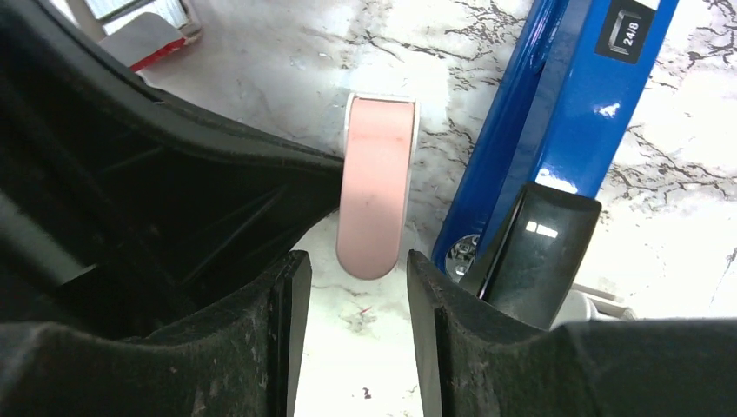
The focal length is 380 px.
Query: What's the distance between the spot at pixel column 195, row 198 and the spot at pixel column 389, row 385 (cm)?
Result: 16.6
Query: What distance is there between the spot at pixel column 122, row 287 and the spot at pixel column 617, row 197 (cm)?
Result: 18.5
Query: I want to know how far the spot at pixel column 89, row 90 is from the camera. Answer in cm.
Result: 6.8
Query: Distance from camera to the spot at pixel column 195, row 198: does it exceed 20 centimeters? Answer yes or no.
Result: no
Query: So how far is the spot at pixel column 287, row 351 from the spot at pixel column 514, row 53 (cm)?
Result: 13.3
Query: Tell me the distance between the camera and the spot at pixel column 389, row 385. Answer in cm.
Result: 21.8
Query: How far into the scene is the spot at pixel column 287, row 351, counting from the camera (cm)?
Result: 11.2
